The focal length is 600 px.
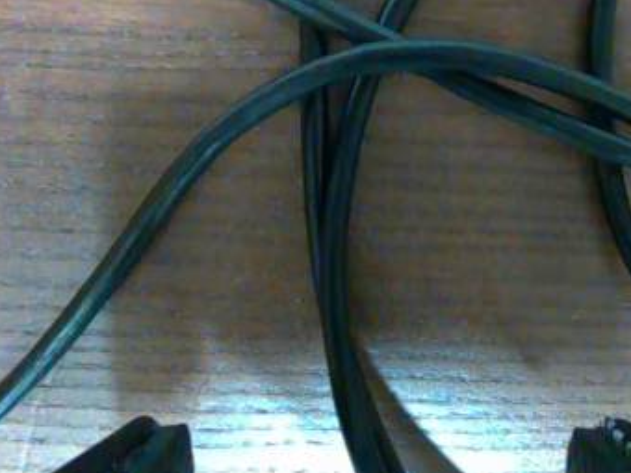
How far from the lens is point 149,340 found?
0.11 m

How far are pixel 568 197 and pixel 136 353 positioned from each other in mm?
83

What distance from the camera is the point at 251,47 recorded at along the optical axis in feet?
0.34

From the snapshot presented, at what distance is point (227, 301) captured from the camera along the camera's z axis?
0.11 meters

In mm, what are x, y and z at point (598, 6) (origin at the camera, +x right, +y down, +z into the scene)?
(49, -40, 100)

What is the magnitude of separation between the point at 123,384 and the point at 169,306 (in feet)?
0.06

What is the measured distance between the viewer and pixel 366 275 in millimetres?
109

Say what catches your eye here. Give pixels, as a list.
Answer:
- black cables (398, 60)

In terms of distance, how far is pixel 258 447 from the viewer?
0.11m

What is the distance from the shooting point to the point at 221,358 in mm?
112

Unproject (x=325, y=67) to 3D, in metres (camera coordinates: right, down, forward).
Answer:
(0.002, -0.028, 0.101)

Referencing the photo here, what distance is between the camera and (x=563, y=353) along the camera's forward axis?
0.362ft

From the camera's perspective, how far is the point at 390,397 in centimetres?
11.2

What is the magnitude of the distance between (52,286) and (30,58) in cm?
3.9

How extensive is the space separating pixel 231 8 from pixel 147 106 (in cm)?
2.2
